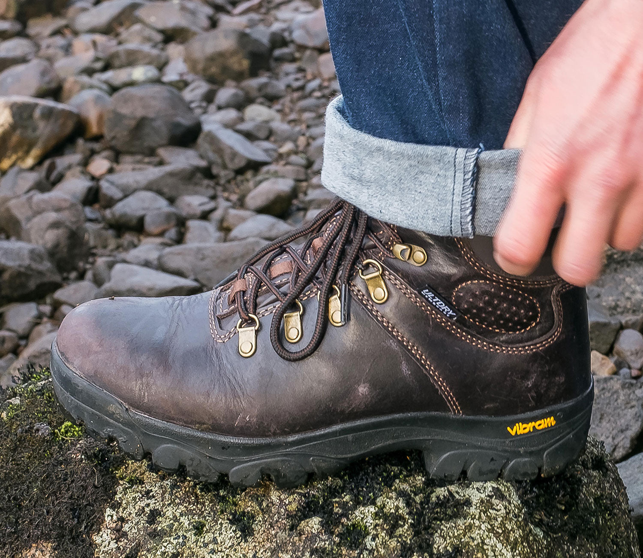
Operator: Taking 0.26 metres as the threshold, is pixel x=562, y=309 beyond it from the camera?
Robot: yes
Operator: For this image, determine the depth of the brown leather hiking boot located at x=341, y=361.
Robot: 0.551 metres
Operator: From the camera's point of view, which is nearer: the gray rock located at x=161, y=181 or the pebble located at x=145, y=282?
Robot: the pebble
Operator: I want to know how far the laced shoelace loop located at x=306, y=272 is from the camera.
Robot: 0.562 metres
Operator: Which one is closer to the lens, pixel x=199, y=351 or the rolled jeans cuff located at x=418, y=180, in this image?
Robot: the rolled jeans cuff located at x=418, y=180
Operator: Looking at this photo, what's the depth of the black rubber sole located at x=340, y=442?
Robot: 0.559 metres
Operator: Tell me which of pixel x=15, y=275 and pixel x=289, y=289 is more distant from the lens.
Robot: pixel x=15, y=275
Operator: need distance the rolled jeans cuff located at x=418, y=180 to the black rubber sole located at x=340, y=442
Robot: 0.163 metres
